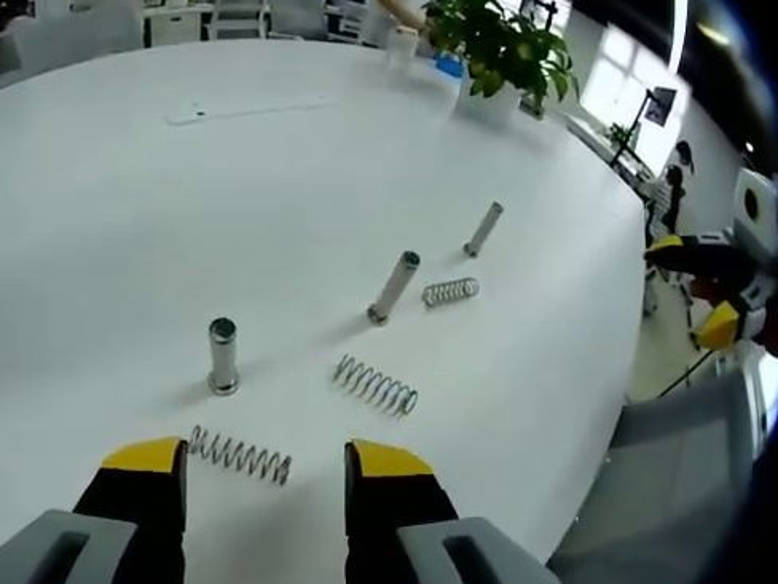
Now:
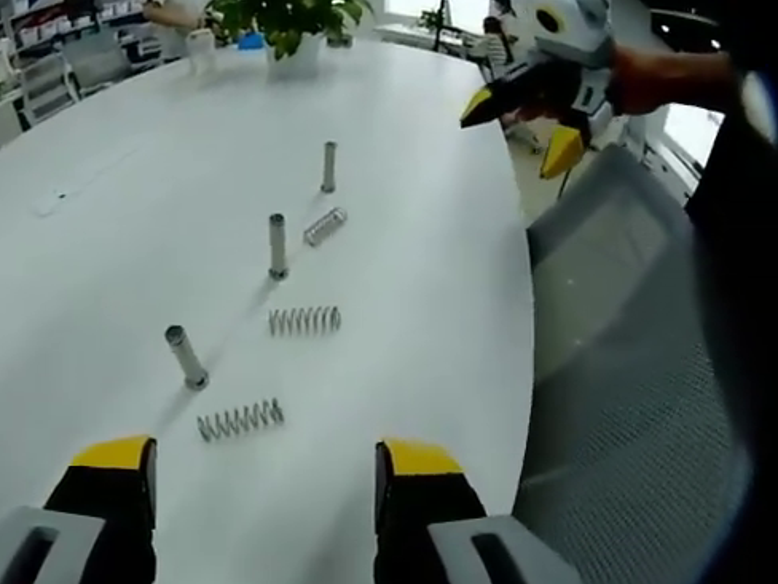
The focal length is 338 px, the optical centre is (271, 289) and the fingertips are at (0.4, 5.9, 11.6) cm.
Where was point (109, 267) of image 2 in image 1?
[205, 212]
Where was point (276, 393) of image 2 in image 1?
[294, 451]
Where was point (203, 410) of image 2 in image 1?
[210, 419]
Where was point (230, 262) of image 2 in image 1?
[332, 277]
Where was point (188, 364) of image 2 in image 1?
[222, 364]
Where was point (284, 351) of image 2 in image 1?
[334, 406]
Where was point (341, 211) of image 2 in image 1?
[474, 284]
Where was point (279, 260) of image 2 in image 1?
[387, 304]
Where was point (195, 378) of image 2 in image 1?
[221, 381]
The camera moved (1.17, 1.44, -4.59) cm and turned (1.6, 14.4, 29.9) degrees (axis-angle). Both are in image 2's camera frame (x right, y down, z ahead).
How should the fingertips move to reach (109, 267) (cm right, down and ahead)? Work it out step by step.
Match in image 1: (205, 212)
Lens distortion: too large to triangulate
Depth ~ 30.2 cm
Right of the camera ~ -15.8 cm
Down from the camera ~ -2.2 cm
From the fingertips = (right, down, depth) - fingertips = (-15.8, -2.2, 30.2) - (0.4, 5.9, 11.6) = (-16.2, -8.1, 18.6) cm
Would closing now pinch that exact spot? no
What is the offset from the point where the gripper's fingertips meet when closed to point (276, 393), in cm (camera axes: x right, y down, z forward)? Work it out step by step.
Match in image 1: (294, 451)
Lens distortion: too large to triangulate
Depth ~ 21.4 cm
Right of the camera ~ 0.3 cm
Down from the camera ~ 6.8 cm
From the fingertips = (right, down, depth) - fingertips = (0.3, 6.8, 21.4) - (0.4, 5.9, 11.6) = (-0.1, 0.9, 9.8) cm
Would closing now pinch that exact spot? no
